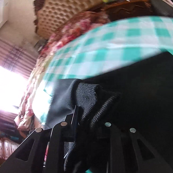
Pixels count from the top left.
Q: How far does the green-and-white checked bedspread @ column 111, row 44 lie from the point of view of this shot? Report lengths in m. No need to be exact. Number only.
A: 0.27
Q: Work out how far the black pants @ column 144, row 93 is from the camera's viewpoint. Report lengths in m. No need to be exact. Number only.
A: 0.13
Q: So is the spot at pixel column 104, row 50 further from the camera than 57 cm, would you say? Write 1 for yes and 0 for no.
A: 0
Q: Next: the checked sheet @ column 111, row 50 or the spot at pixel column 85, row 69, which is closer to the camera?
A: checked sheet @ column 111, row 50
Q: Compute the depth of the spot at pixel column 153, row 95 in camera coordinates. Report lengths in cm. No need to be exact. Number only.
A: 11
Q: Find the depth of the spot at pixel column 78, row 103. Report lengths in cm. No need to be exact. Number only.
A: 12
